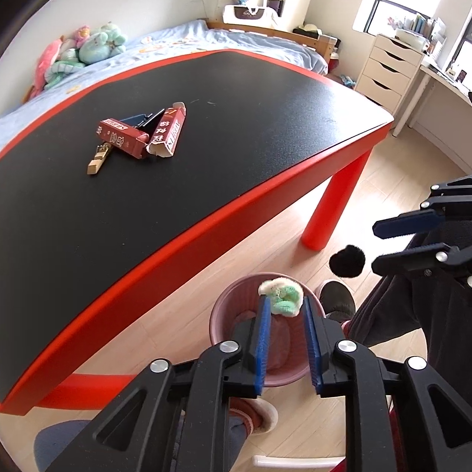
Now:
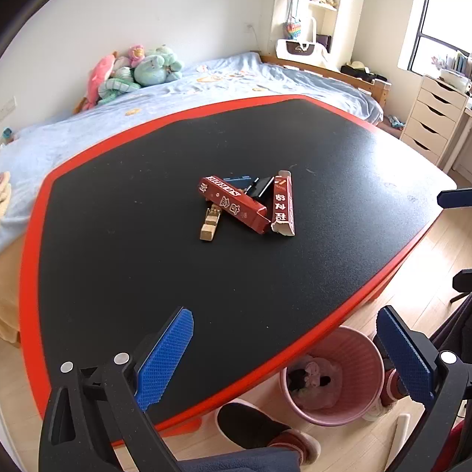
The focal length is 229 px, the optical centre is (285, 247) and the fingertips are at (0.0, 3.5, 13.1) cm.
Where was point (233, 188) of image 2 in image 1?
[123, 124]
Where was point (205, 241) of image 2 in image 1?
[91, 175]
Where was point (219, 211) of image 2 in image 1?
[108, 147]
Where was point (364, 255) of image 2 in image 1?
[249, 168]
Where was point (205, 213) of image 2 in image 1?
[97, 151]
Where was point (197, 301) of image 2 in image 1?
[66, 232]
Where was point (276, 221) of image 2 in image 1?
[152, 142]
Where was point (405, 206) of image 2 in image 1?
[317, 126]
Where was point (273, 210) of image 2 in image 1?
[153, 134]
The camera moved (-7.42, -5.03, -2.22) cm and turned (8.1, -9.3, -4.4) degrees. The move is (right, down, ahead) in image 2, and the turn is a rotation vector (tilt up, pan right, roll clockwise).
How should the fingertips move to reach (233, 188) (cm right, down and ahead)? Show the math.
In image 1: (123, 124)
Lens distortion: too large to triangulate
Depth by eye ≈ 23.3 cm
Right of the camera ≈ -5.5 cm
Down from the camera ≈ -6.2 cm
Offset = (right, down, depth) − fingertips = (-5.5, -6.2, 23.3) − (0.0, 3.5, 13.1) = (-5.5, -9.7, 10.2) cm
Would the fingertips close on that exact spot? no
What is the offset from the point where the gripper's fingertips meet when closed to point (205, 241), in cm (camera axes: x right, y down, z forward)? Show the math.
In image 1: (91, 175)
Lens distortion: too large to triangulate
Depth by eye ≈ 20.8 cm
Right of the camera ≈ -7.6 cm
Down from the camera ≈ -0.6 cm
Offset = (right, down, depth) − fingertips = (-7.6, -0.6, 20.8) − (0.0, 3.5, 13.1) = (-7.6, -4.1, 7.7) cm
Would the fingertips close on that exact spot? no
